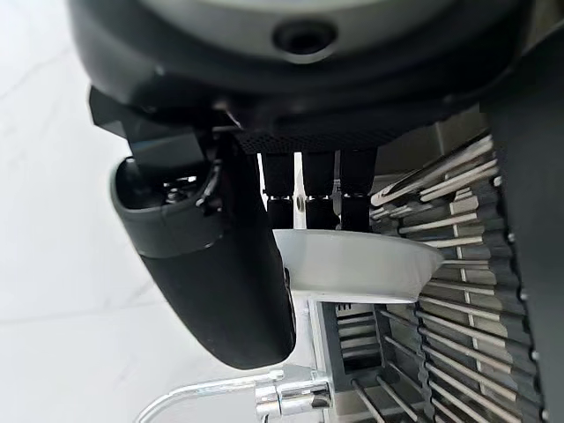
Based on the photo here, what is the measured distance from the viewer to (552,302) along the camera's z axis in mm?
61

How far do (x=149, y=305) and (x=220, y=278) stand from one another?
0.460 metres

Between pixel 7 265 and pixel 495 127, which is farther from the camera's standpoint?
pixel 7 265

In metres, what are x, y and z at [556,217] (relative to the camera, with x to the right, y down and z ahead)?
(0.057, -0.001, 0.054)

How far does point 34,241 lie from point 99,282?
5.05 inches

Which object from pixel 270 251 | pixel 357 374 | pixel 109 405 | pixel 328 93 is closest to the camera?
pixel 328 93

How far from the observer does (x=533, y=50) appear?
43 mm

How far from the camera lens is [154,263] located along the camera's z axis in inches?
2.42

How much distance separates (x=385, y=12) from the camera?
0.122 feet

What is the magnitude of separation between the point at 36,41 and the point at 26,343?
547 millimetres

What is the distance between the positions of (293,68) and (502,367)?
0.184 metres

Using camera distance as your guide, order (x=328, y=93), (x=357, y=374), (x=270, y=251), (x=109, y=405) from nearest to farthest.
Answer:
(x=328, y=93) < (x=270, y=251) < (x=357, y=374) < (x=109, y=405)

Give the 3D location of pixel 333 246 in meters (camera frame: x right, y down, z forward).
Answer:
(0.021, 0.010, 0.107)

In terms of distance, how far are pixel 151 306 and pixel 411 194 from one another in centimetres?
45.1

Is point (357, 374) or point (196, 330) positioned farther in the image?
point (357, 374)

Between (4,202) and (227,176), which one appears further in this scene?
(4,202)

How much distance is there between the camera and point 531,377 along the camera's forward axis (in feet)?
0.398

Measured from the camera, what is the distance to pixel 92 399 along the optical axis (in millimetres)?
415

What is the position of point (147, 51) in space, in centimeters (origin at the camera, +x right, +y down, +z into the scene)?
(-2.1, -2.7, 4.2)

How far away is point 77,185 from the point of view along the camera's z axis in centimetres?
46.9

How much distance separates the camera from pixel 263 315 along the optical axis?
7.9 centimetres

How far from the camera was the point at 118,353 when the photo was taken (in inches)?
16.99

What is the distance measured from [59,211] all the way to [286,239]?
519mm
